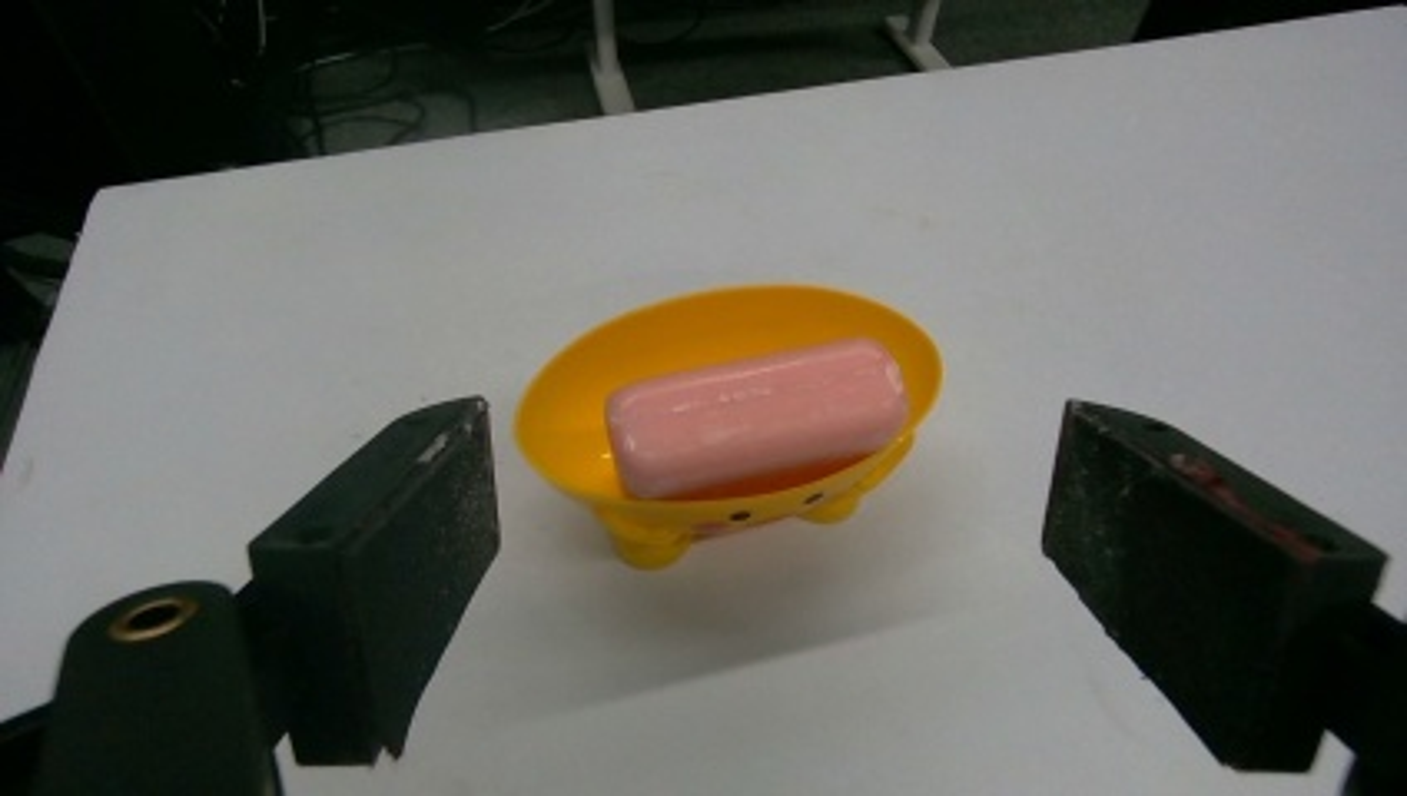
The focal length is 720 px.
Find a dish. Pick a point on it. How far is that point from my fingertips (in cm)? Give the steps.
Where the fingertips would meet: at (765, 446), depth ≈ 11.4 cm
Dish: at (575, 426), depth ≈ 22.5 cm
Forward = object depth - fingertip depth = 22.5 - 11.4 = 11.1 cm
Right of the fingertips ≈ -5.0 cm
Down from the fingertips ≈ 0.1 cm
Total distance = √(forward² + right² + down²) = √(11.1² + (-5.0)² + 0.1²) = 12.2 cm
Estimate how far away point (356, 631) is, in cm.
6.5
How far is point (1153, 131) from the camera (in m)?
0.392
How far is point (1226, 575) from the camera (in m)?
0.069
